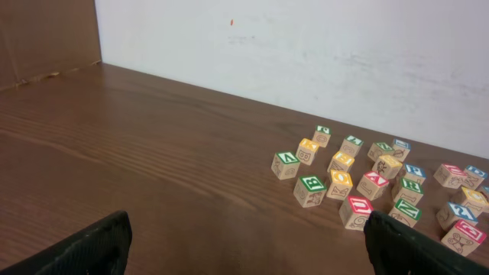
Q1. If the gripper shifted slightly left, as seen from its camera, would its distance to the pale block at (x=372, y=184) become larger or smaller?
A1. Larger

Q2. Would nudging the cube at (x=355, y=209) a little to the left in the camera's view make the gap between the cube at (x=355, y=209) and the gripper larger or smaller?
A2. Smaller

Q3. Measuring sideways from the cube at (x=355, y=209), which edge of the frame, left or right, could a ruler reach in the shortest distance?
A3. Right

Q4. Were the pale block at (x=372, y=184) dragged directly toward the gripper, would it drift right or left in this view?
A4. Left

